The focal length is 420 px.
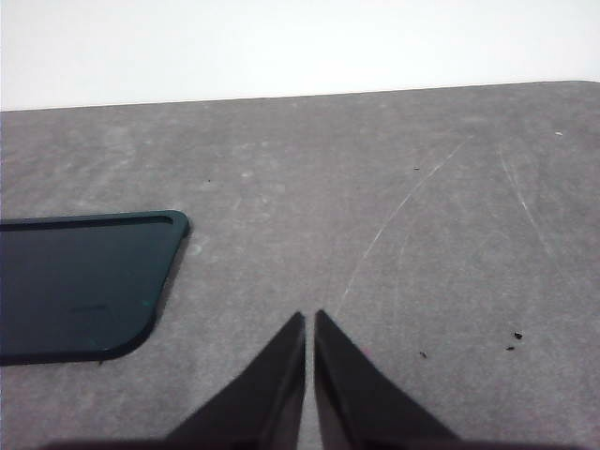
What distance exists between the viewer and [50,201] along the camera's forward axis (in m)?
0.431

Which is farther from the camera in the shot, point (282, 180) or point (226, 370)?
point (282, 180)

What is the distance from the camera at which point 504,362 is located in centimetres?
24.7

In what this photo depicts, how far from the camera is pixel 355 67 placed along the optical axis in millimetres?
667

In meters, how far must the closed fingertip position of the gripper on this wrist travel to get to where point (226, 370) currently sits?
0.148

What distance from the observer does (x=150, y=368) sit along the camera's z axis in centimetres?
25.4

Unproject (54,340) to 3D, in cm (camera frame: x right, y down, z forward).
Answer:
(-16.1, 7.5, 27.0)

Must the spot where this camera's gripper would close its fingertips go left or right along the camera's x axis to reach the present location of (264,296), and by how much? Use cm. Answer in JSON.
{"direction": "left", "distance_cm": 3.1}

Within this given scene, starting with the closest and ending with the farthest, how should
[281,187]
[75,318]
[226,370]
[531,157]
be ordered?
[226,370] → [75,318] → [281,187] → [531,157]

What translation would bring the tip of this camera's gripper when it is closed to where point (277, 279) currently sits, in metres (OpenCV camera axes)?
(-0.024, 0.012, 0.193)

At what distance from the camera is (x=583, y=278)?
0.304 meters

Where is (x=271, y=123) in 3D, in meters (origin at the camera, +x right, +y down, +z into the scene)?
(-0.051, -0.142, 0.597)

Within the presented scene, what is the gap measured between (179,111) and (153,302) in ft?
1.432

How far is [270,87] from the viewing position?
2.223 ft

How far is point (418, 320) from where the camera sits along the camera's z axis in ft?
0.909

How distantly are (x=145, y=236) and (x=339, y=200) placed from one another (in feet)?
0.590

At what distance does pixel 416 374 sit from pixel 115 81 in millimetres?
635

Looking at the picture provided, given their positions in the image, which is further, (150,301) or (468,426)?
(150,301)

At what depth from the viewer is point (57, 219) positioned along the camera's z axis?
15.35 inches

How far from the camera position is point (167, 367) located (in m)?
0.255

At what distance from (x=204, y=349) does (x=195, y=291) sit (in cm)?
5.7

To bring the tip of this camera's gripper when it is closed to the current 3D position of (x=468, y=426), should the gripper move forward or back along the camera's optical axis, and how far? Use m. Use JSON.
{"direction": "forward", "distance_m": 0.093}

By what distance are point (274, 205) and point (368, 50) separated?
0.374 m

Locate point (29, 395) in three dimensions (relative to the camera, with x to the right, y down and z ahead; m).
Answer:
(-0.159, 0.098, 0.242)

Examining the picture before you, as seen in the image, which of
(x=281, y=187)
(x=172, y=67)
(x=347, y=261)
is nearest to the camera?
(x=347, y=261)

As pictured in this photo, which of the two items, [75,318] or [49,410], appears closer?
[49,410]

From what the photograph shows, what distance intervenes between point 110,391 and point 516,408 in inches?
8.78
